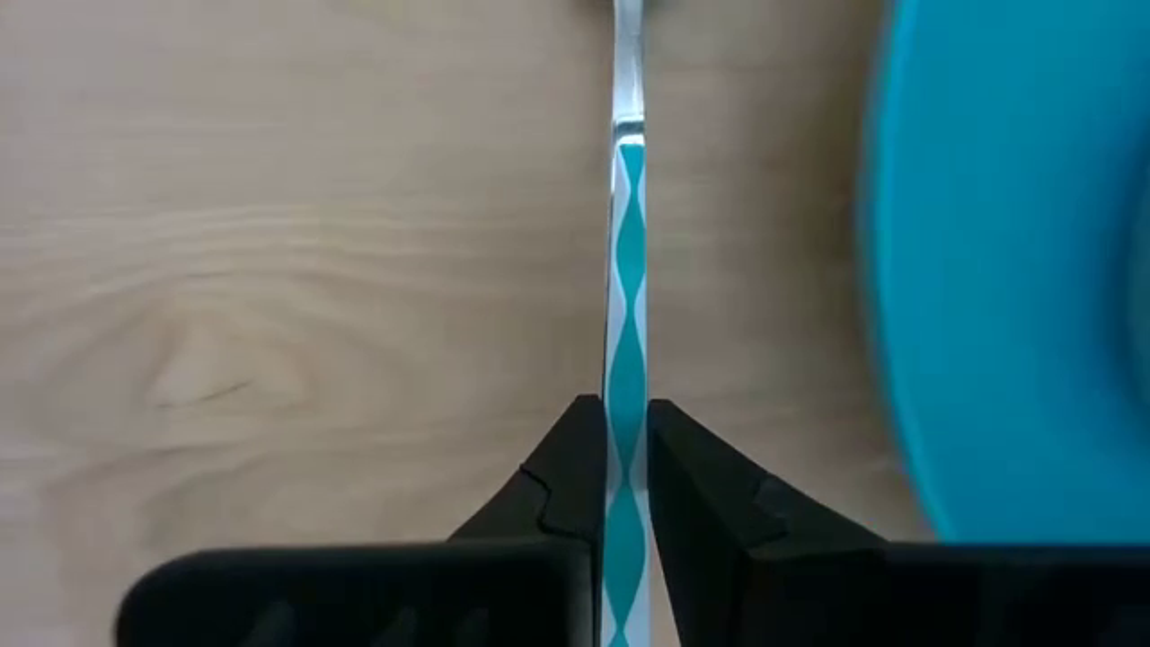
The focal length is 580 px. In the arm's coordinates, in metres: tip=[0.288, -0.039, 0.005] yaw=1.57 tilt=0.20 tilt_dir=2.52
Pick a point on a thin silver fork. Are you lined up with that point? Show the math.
Thin silver fork: at (628, 270)
Going straight down, the gripper lands at: (622, 411)
Offset right in the image ≈ 0.000 m
Offset up in the image ≈ 0.029 m
Image right, in the arm's axes = (cos(yaw), sin(yaw)) = (cos(1.57), sin(1.57)) = (0.001, 1.000)
Image up, in the arm's axes = (-sin(yaw), cos(yaw)) = (-1.000, 0.001)
Move = offset right * image right + offset up * image up = 0.000 * (0.001, 1.000) + 0.029 * (-1.000, 0.001) = (-0.029, 0.000) m
Goal = tip + move = (0.288, -0.039) + (-0.029, 0.000) = (0.259, -0.039) m
Distance to move = sqrt((-0.029)^2 + 0.000^2) = 0.029 m
Lined up (within 0.02 m)? 0.029 >= 0.02, so no
